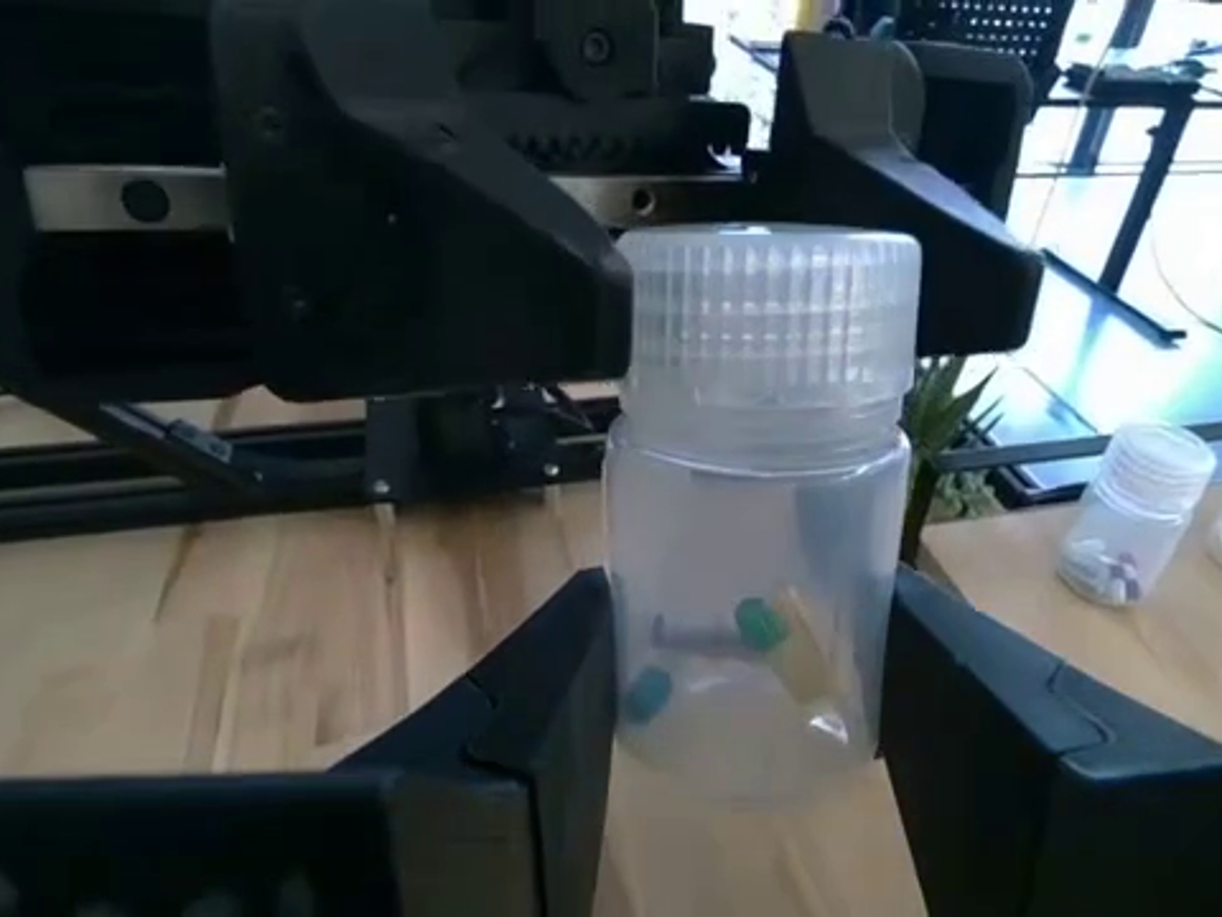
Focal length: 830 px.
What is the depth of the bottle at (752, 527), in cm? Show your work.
True size ≈ 6.2 cm
Edge pixels: (734, 800), (773, 226)
Size in pixels = √((773 − 734)² + (800 − 226)²) = 575 px
Depth = focal length × true size / size in pixels = 830 × 6.2 / 575 = 8.9 cm
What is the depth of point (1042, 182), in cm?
356.6
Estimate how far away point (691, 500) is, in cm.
8.7
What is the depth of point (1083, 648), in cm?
28.0
